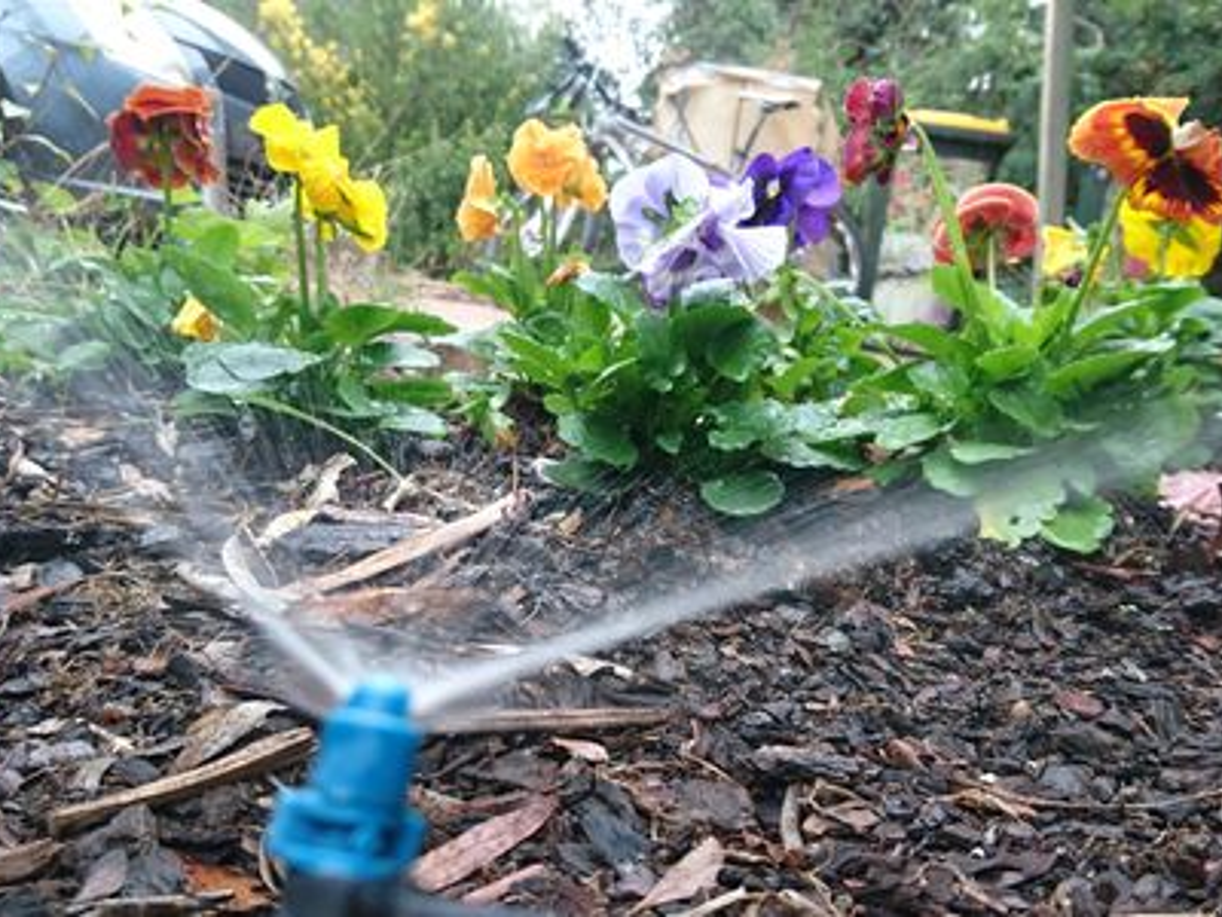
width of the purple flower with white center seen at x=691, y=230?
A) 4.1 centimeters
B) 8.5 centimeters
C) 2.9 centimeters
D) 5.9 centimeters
D
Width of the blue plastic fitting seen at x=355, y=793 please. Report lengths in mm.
19 millimeters
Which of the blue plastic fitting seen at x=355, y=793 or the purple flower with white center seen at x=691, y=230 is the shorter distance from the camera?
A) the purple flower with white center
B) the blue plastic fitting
B
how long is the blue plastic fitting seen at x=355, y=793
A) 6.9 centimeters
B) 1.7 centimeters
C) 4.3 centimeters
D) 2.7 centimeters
D
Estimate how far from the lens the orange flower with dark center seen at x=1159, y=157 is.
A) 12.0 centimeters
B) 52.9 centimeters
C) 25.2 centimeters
B
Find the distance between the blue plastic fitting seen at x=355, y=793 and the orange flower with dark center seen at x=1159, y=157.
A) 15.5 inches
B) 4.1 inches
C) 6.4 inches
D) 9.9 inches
A
